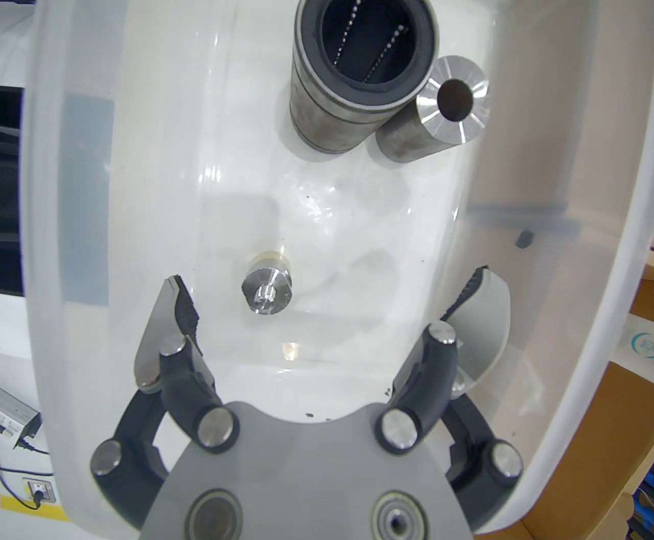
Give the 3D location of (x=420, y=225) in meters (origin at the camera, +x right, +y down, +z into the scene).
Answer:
(0.072, -0.025, 0.171)

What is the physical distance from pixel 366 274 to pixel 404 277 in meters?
0.029

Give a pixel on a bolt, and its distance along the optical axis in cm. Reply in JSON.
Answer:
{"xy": [266, 292], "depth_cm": 11.4}

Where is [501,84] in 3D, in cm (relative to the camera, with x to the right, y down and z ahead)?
(11.6, -11.1, 14.3)

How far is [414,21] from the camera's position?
79 mm

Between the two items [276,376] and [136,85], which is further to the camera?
[276,376]

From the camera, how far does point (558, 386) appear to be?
9.6 cm

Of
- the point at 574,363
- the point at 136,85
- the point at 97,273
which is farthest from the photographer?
the point at 97,273

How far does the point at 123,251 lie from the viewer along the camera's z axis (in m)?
0.151

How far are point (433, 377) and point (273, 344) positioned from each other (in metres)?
0.128

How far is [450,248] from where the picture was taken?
0.172 meters

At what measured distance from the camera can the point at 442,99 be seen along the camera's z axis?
11.1 cm

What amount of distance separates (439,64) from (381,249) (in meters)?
0.105

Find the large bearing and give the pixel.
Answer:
(358, 77)

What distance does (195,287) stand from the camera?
16.2cm

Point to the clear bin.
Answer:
[65,204]

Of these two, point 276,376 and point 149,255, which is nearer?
point 149,255

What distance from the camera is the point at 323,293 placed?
6.83 inches

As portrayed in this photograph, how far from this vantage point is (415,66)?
8.3 cm

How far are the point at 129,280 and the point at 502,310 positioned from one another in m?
0.201
